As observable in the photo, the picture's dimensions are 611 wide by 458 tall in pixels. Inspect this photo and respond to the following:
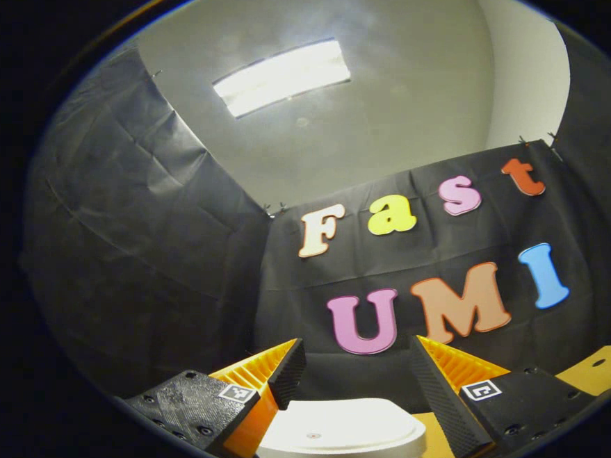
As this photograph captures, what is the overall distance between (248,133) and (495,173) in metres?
1.776

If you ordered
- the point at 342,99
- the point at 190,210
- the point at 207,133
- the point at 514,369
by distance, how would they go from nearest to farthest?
1. the point at 514,369
2. the point at 190,210
3. the point at 342,99
4. the point at 207,133

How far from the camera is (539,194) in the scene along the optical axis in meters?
0.510

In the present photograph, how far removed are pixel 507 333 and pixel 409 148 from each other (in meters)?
1.797

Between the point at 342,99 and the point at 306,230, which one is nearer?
the point at 306,230

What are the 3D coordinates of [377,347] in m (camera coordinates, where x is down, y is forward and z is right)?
(0.487, 0.650, 0.233)

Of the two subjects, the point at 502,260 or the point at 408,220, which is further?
the point at 408,220

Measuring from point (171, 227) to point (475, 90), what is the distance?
2.261 metres

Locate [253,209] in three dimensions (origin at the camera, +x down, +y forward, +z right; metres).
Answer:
(-0.116, 1.152, -0.282)

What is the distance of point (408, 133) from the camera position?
1555 mm

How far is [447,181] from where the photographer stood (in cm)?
82.6

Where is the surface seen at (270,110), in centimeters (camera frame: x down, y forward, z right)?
(-103.1, 148.6, -32.6)

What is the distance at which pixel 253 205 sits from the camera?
3.804 ft

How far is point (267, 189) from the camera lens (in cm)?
215.1

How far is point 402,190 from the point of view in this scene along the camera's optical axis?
3.103 ft

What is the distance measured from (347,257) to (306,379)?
2.060ft

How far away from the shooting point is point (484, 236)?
61.3cm

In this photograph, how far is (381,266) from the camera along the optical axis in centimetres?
81.9

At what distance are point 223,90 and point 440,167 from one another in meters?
1.606

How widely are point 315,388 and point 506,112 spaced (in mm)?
2350

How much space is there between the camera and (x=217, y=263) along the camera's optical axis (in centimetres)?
85.2

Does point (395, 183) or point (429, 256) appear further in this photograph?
point (395, 183)

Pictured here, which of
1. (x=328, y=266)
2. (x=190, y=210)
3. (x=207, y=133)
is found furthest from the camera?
(x=207, y=133)
